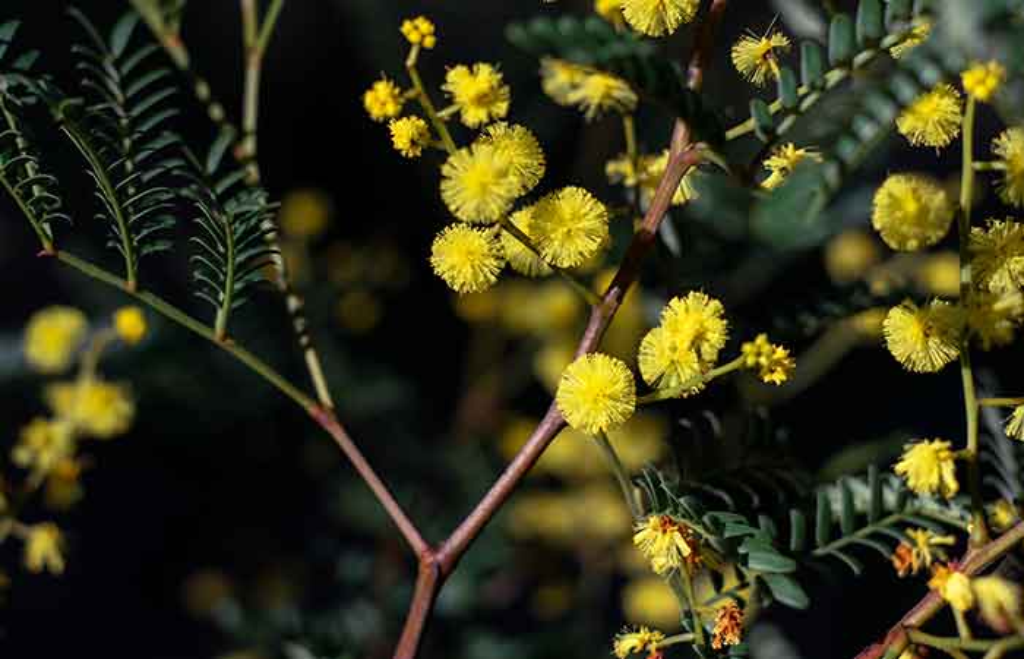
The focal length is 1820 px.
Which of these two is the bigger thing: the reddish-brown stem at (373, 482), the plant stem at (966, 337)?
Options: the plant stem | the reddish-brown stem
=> the plant stem
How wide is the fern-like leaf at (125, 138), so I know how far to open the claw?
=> 1.0 centimetres
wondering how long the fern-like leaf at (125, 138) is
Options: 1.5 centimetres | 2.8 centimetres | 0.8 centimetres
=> 2.8 centimetres
